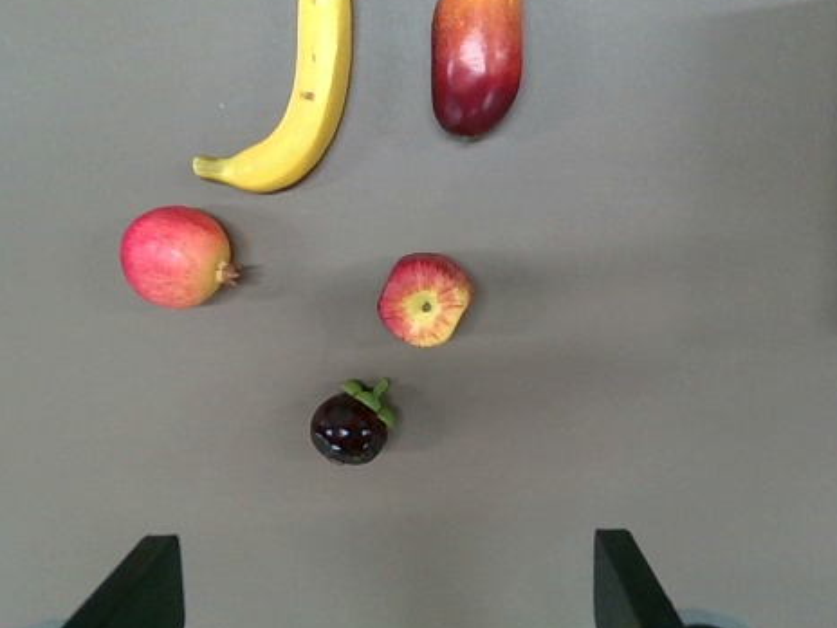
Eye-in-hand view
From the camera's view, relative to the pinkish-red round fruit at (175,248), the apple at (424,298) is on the right.
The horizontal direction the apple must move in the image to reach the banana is left.
